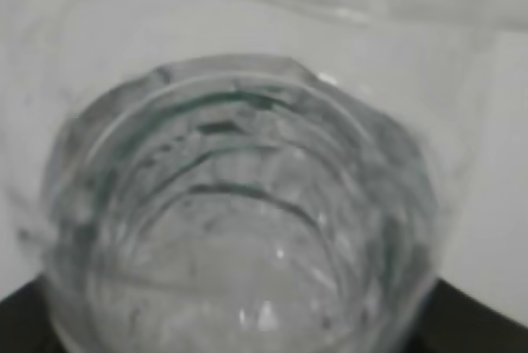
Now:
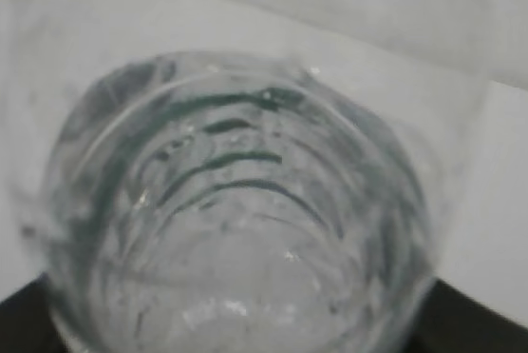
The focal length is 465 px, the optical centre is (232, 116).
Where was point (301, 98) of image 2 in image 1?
[283, 86]
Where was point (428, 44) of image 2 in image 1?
[425, 0]
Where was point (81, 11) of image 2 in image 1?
[21, 29]
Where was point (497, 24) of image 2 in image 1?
out of view
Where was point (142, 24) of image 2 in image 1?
[93, 31]
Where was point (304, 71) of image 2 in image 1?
[284, 55]
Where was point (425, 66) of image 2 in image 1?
[425, 25]
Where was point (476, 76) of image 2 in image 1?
[486, 27]
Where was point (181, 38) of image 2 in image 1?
[138, 40]
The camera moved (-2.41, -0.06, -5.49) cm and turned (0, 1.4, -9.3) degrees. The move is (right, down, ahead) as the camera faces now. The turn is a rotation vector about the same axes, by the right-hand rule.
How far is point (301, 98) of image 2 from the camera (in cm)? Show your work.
Match in image 1: (283, 86)
Lens distortion: small
With the camera's turn undone = (283, 86) rotated by (0, -1.4, 9.3) degrees = (276, 94)
Parallax in x = 276 - 301 = -25 px
Pixels from centre = 276 - 232 = 44 px
Depth = (focal length · move right - pixels from centre · move ahead) / parallax = (465 · (-2.41) - 44 · (-5.49)) / (-25) = (-1120.65 - (-241.56)) / (-25) = -879.09 / (-25) = 35.2 cm
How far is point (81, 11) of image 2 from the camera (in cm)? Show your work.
Match in image 1: (21, 29)
Lens distortion: small
With the camera's turn undone = (21, 29) rotated by (0, -1.4, 9.3) degrees = (24, -6)
Parallax in x = 24 - 81 = -57 px
Pixels from centre = 24 - 232 = -208 px
Depth = (focal length · move right - pixels from centre · move ahead) / parallax = (465 · (-2.41) - (-208) · (-5.49)) / (-57) = (-1120.65 - 1141.92) / (-57) = -2262.57 / (-57) = 39.7 cm
